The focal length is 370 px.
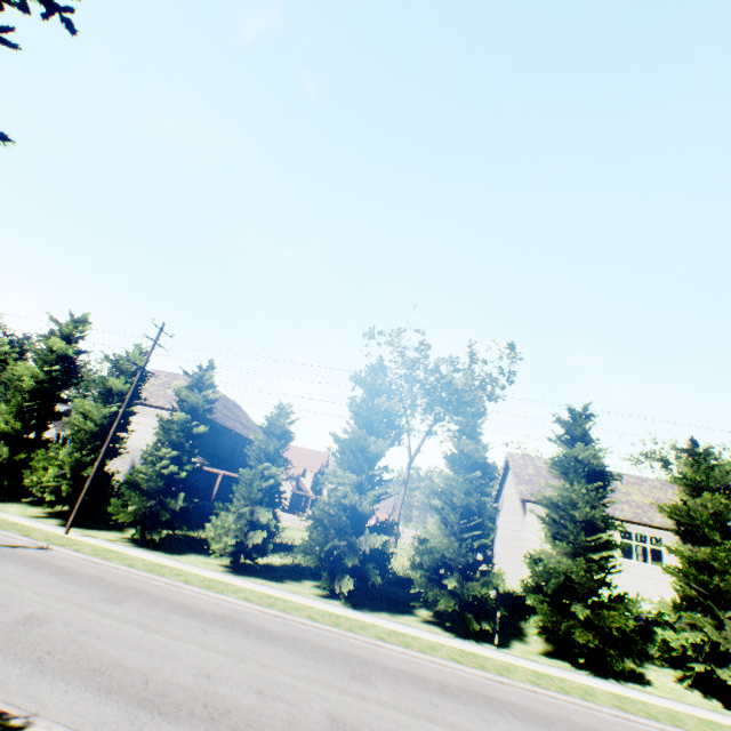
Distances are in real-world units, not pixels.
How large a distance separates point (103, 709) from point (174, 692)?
1343 millimetres

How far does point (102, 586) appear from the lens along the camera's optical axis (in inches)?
490

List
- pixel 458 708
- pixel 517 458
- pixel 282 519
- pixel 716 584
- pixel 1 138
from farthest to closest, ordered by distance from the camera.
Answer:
pixel 282 519 > pixel 517 458 > pixel 716 584 > pixel 458 708 > pixel 1 138

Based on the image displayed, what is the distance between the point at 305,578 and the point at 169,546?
7817 mm

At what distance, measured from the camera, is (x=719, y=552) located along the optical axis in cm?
1584

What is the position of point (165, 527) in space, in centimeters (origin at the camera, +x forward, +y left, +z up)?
(2022, 1109, -894)

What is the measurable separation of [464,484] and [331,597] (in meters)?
8.48

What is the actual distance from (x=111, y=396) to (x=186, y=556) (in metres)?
11.3

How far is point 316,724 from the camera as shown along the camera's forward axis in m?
7.54

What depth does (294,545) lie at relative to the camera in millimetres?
26031

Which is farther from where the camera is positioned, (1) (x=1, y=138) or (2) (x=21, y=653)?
(2) (x=21, y=653)

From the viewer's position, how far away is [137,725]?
6.37 m

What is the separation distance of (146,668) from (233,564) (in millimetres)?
11604

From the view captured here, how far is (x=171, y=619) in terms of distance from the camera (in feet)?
36.2

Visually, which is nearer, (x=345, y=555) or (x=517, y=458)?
(x=345, y=555)

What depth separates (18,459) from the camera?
21.4 meters

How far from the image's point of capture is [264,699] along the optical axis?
7996mm

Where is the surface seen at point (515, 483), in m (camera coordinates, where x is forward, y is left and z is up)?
(28.80, -11.83, -9.31)

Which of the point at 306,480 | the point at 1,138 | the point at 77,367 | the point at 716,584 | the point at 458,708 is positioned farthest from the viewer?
the point at 306,480

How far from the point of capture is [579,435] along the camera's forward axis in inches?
746

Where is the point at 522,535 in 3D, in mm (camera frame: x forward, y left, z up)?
(27016, -11608, -12537)

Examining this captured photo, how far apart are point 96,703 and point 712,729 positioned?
58.7ft

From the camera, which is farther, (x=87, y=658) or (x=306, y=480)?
(x=306, y=480)
